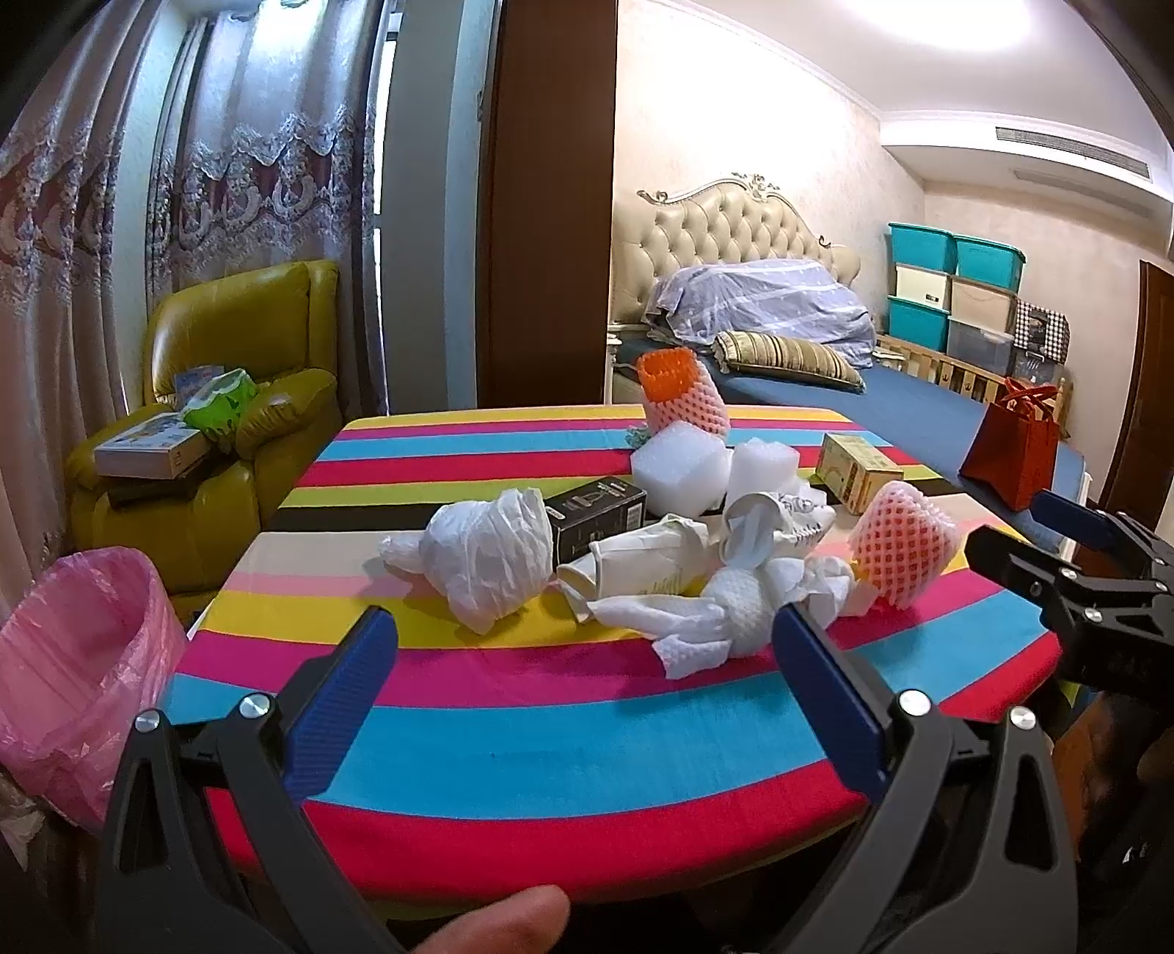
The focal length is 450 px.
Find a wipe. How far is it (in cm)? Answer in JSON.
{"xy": [486, 555], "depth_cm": 24.1}
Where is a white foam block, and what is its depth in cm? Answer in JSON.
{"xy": [682, 465], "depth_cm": 34.1}
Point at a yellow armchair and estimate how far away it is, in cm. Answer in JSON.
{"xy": [266, 323], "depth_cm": 119.7}
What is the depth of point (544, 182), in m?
0.739
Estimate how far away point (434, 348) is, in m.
1.574
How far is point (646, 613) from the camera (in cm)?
23.5
